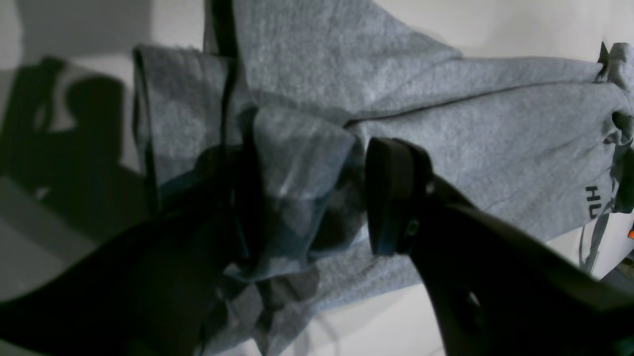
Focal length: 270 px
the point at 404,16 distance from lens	153 millimetres
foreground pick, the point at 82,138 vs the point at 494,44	The point at 82,138
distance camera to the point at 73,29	84 millimetres
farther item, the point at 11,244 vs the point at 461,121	The point at 461,121
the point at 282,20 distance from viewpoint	111 millimetres
